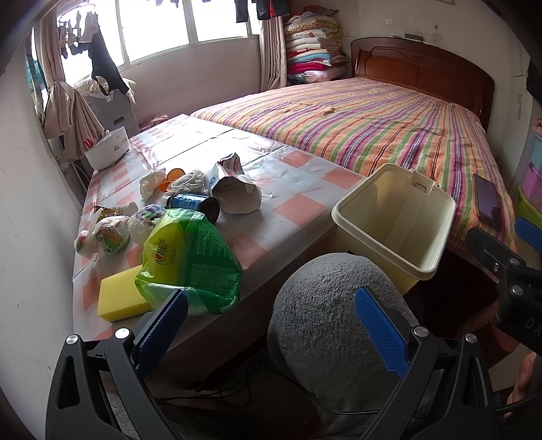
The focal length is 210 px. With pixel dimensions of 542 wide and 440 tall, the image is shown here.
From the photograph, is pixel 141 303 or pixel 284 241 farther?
pixel 284 241

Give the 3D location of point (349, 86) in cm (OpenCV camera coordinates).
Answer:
(58.5, -107.0, 120.1)

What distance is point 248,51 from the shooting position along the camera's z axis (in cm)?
187.0

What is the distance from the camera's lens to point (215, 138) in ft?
1.879

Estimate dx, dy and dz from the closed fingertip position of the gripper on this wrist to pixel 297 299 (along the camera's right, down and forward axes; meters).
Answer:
(0.025, 0.030, 0.056)

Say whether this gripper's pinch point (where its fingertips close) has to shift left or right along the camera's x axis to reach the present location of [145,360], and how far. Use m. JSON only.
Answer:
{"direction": "left", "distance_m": 0.049}

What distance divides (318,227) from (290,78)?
8.718ft

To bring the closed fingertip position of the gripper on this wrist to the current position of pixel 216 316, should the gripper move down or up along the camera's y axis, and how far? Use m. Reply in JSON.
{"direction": "down", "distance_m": 0.070}

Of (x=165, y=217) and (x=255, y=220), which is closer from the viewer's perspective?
(x=165, y=217)

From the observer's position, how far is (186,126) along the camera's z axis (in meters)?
0.765

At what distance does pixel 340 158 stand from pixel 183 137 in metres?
0.543

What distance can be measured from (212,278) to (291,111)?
70.3 cm

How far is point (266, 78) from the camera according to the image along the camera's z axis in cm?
215.2

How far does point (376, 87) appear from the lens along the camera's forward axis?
123.5cm

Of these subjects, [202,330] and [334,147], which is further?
[334,147]

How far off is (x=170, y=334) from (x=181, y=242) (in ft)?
0.474

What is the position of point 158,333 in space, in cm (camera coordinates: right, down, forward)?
(-4.9, 4.5, 7.3)

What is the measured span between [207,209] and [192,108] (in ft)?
7.351

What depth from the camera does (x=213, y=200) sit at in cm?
28.8

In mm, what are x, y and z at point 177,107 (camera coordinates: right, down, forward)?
(-1007, -1314, 1794)

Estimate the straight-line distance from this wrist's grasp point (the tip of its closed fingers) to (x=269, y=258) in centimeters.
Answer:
12.3

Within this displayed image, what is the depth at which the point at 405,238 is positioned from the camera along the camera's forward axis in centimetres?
40.0

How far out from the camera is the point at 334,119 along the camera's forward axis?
1.887ft

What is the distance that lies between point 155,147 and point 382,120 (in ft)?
2.633

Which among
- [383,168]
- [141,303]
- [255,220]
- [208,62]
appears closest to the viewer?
[141,303]

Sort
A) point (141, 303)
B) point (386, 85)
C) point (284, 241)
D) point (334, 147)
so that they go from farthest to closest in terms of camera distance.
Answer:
point (386, 85) > point (334, 147) > point (284, 241) > point (141, 303)

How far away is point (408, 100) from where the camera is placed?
96.3 cm
